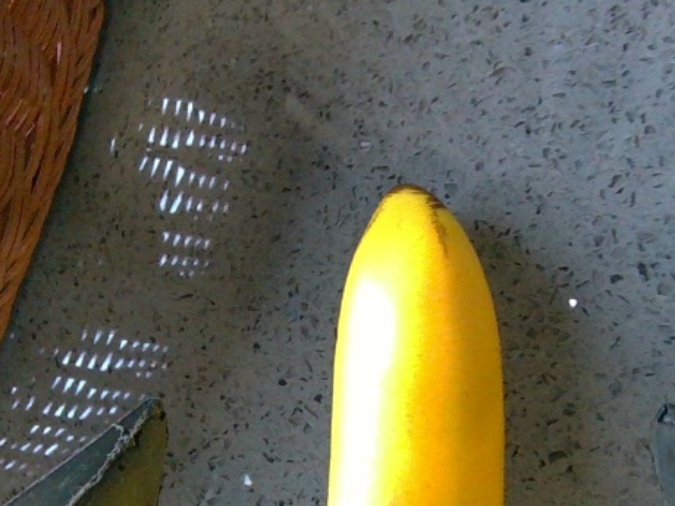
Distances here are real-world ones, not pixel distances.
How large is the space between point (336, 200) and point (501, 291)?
0.172 feet

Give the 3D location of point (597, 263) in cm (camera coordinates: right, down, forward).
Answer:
(6.4, 0.2, 14.1)

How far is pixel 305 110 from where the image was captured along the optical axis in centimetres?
17.3

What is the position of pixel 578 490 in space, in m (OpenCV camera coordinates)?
(0.059, 0.058, 0.137)

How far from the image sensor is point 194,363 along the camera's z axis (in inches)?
6.99

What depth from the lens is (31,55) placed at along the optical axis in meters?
0.16

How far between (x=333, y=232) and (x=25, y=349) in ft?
0.38

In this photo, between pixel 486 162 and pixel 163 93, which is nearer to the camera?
pixel 486 162

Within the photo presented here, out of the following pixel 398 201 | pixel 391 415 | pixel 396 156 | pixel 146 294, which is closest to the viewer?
pixel 391 415

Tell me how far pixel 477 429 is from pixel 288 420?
2.57 inches

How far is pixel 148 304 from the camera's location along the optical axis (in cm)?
18.5

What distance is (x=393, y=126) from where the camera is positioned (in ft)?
0.54

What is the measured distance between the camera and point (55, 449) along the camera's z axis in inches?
7.53

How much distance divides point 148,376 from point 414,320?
0.10m

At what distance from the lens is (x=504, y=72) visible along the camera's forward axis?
154 millimetres

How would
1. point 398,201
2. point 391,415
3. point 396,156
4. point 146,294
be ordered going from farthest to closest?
point 146,294 → point 396,156 → point 398,201 → point 391,415

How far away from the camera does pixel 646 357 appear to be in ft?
0.44

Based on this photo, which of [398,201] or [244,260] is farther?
[244,260]

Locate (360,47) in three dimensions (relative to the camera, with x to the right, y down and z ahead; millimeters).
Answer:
(7, -58, 169)

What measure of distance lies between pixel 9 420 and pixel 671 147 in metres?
0.22

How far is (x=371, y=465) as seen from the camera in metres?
0.12

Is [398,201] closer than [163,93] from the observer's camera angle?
Yes
